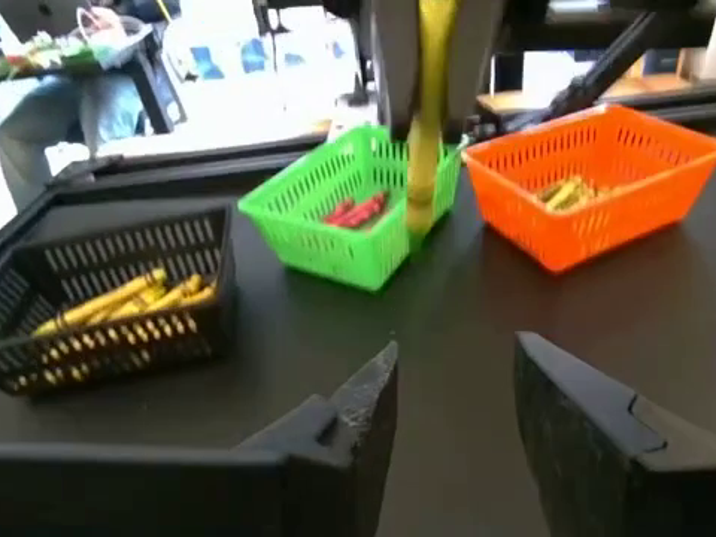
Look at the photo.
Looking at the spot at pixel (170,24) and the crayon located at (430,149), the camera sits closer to the crayon located at (430,149).
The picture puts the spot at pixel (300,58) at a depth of 2.794 meters.
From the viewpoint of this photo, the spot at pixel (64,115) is 2.132 meters away.
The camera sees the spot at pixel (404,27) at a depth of 0.115 meters.
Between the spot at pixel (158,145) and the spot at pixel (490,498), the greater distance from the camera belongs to the spot at pixel (158,145).
